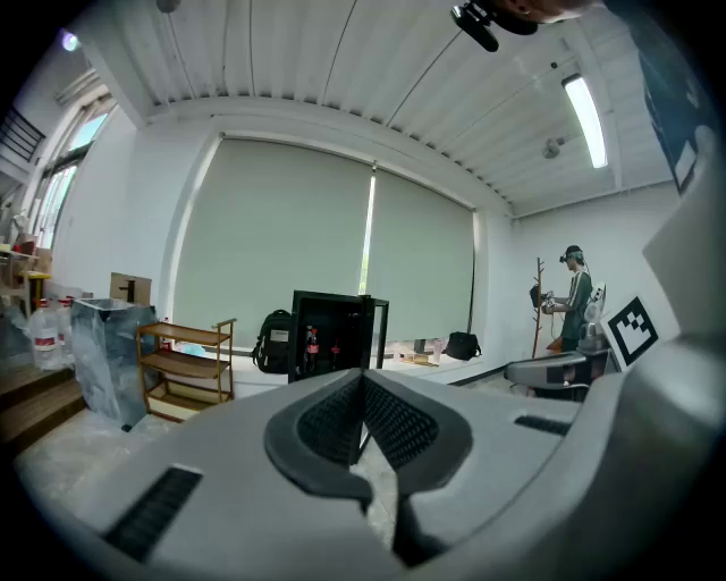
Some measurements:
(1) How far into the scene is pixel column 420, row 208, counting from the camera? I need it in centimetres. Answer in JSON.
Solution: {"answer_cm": 197.1}
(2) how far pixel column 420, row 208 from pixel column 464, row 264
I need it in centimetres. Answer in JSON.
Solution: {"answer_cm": 104.2}
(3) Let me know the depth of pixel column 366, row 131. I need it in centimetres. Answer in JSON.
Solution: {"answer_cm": 149.0}
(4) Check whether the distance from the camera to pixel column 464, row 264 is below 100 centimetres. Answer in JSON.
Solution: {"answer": false}
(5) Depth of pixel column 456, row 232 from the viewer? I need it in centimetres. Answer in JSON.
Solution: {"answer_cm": 220.9}
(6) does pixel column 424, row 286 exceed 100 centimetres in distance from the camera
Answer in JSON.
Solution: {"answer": true}
